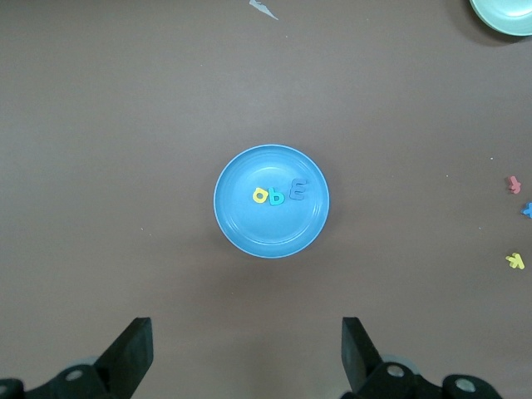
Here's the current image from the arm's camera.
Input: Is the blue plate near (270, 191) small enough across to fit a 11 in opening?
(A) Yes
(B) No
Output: A
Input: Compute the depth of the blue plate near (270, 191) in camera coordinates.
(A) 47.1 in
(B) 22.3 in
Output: B
